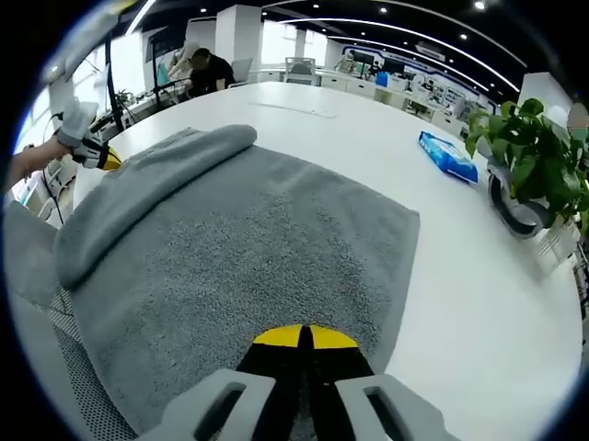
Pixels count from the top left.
From the viewpoint of this photo, the blue packet at (x=448, y=154) is 0.29m away.
From the viewpoint of this photo, the towel at (x=257, y=248) is 0.16m away.
From the viewpoint of this photo, the spot at (x=443, y=230) is 0.19m away.
From the viewpoint of this photo, the spot at (x=330, y=237) is 0.17m away.
From the viewpoint of this photo, the spot at (x=162, y=199) is 0.19m away.
From the viewpoint of this photo, the spot at (x=440, y=323) is 0.12m away.
The nearer to the camera, of the spot at (x=379, y=139) and the spot at (x=318, y=295), is the spot at (x=318, y=295).
